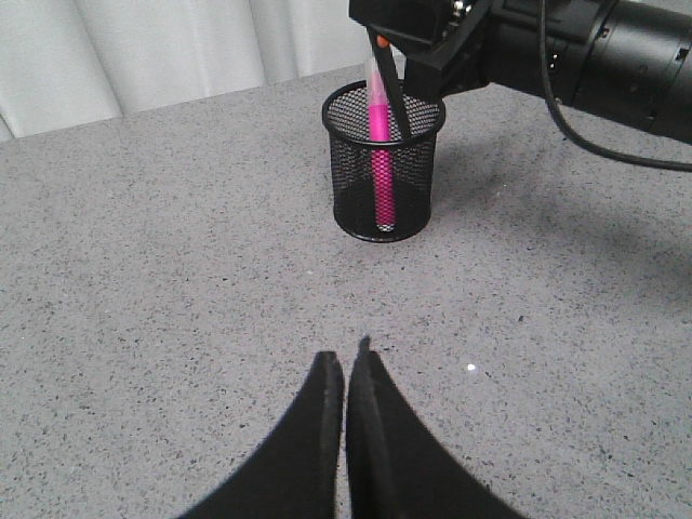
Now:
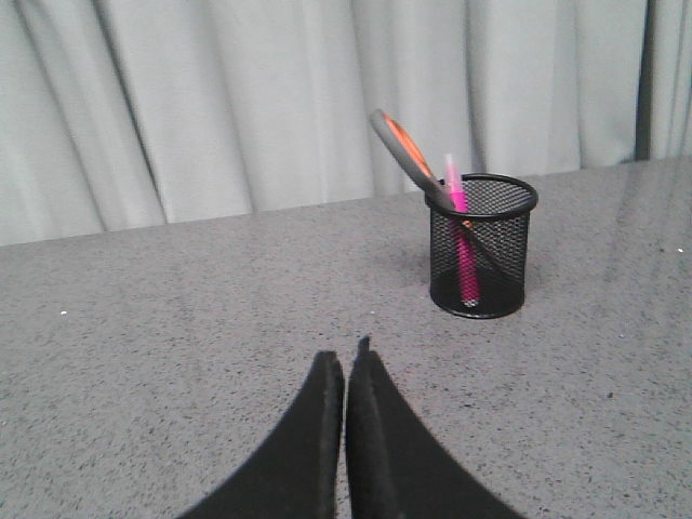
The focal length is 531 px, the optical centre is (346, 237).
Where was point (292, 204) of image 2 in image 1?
[168, 100]
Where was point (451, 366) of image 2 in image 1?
[367, 303]
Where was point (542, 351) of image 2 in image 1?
[455, 275]
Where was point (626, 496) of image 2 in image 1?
[539, 431]
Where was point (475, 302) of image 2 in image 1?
[386, 227]
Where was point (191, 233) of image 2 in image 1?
[48, 150]
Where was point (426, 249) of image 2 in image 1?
[330, 155]
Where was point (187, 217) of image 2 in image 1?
[38, 129]
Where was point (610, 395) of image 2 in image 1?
[520, 318]
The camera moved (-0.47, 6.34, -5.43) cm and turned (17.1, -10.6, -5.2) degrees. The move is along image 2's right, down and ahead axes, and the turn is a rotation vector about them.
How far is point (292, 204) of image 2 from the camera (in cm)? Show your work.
Match in image 1: (168, 100)
Lens distortion: small
With the camera's turn undone = (168, 100) rotated by (-17.1, 10.6, 5.2) degrees = (282, 254)
Parallax in y = 254 − 204 = 50 px
Pixels from centre = 254 − 237 = 17 px
Depth = (focal length × move down − pixels from centre × move ahead) / parallax = (531 × 6.34 − 17 × (-5.43)) / 50 = (3366.54 − (-92.31)) / 50 = 3458.85 / 50 = 69.2 cm
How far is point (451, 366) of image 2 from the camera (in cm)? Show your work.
Match in image 1: (367, 303)
Lens distortion: small
With the camera's turn undone = (367, 303) rotated by (-17.1, 10.6, 5.2) degrees = (460, 486)
Parallax in y = 486 − 366 = 120 px
Pixels from centre = 486 − 237 = 249 px
Depth = (focal length × move down − pixels from centre × move ahead) / parallax = (531 × 6.34 − 249 × (-5.43)) / 120 = (3366.54 − (-1352.07)) / 120 = 4718.61 / 120 = 39.3 cm
